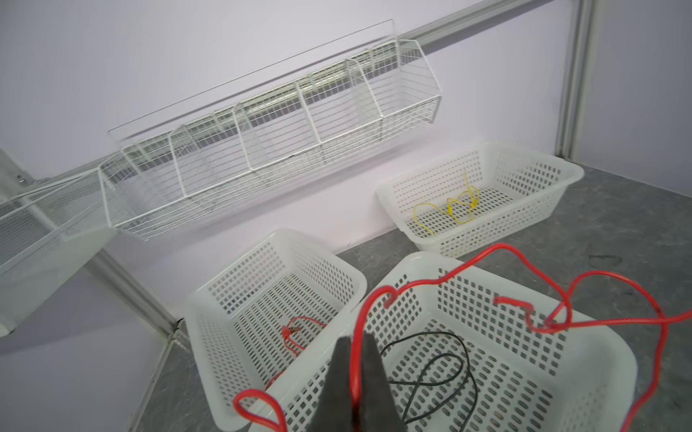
What depth does the camera see the spot at pixel column 474, row 113 at (cm)? Write numbers in words. sixty-two centimetres
What depth does the camera see the spot at pixel column 285, row 39 at (cm)? Write numbers in words. forty-five centimetres
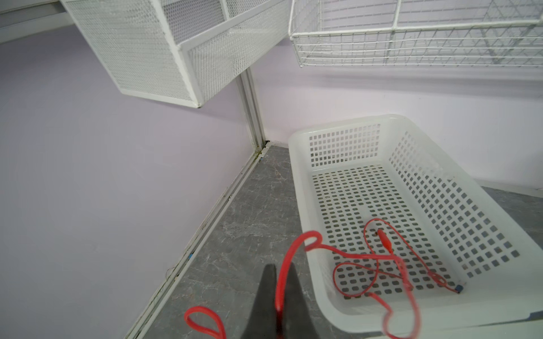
What depth does the camera see the spot at pixel column 177, row 51 at (cm)? Write numbers in words. seventeen centimetres
What depth does the camera see the spot at pixel column 294, row 209 at (cm)? Write numbers in words. forty-three centimetres
